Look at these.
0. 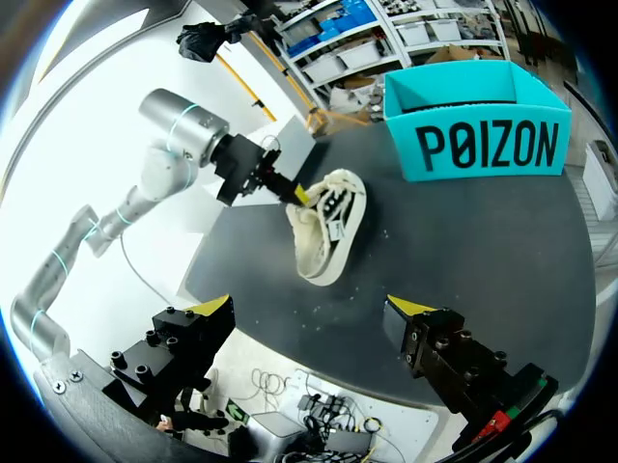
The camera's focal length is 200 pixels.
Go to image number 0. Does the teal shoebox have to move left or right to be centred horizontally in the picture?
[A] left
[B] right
A

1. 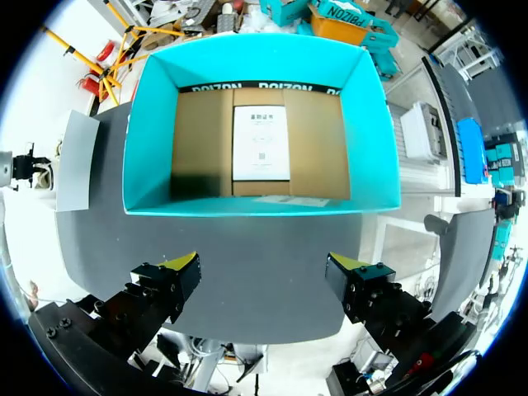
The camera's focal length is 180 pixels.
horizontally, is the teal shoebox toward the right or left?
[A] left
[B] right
A

